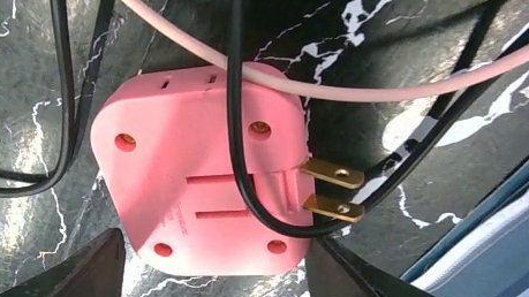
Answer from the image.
the pink plug L/R = left
the pink plug distance to camera = 11.4 cm
